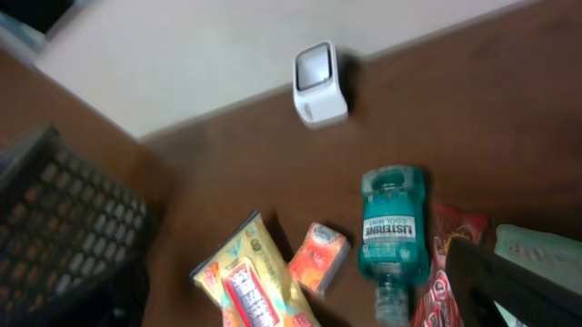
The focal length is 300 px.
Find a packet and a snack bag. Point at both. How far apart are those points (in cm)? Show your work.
Packet: pixel (320, 255), depth ≈ 35.3 cm
Snack bag: pixel (243, 277), depth ≈ 36.9 cm
Difference across the image ≈ 10.0 cm
Depth difference = 36.9 − 35.3 = 1.6 cm
Distance = √(difference across the image² + depth difference²) = √(10.0² + 1.6²) = 10.1 cm
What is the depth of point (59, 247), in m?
0.47
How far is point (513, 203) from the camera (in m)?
0.30
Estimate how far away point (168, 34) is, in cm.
64.7
